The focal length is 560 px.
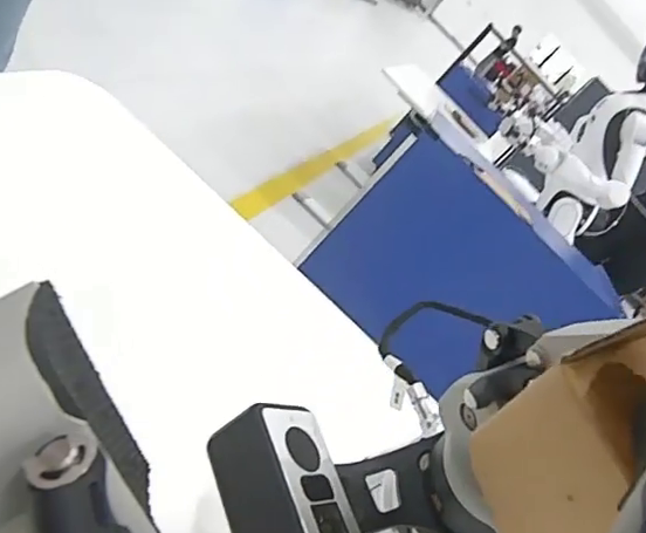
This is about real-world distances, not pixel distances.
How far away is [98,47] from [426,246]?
5.581 feet

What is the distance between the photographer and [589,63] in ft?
21.247

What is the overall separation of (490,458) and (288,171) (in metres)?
2.494

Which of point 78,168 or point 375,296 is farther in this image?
point 375,296

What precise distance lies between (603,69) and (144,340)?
24.095 ft

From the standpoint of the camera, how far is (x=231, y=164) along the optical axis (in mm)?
2299

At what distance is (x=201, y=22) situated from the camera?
10.423ft

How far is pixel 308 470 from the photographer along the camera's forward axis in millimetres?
196

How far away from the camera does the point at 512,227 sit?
3.558 ft

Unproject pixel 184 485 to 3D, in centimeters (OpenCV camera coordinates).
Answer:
(-8.9, 14.1, 35.8)

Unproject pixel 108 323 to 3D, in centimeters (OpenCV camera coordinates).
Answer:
(-15.4, 4.1, 41.2)

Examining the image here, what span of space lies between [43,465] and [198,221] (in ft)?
1.647

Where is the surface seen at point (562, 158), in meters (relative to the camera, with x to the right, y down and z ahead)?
(0.930, -0.421, 2.130)

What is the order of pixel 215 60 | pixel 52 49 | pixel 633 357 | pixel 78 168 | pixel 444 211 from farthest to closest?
1. pixel 215 60
2. pixel 52 49
3. pixel 444 211
4. pixel 78 168
5. pixel 633 357

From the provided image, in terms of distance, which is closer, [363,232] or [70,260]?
[70,260]

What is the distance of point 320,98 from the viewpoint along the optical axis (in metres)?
3.618

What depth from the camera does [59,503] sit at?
0.244 feet

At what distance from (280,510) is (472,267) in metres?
1.008

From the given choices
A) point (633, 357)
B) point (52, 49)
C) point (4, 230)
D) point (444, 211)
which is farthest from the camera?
point (52, 49)

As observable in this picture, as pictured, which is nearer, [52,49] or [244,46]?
[52,49]

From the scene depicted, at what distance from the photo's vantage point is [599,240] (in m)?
2.448

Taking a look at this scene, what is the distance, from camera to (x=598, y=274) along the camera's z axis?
134.9 centimetres

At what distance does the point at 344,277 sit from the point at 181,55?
1.903 m
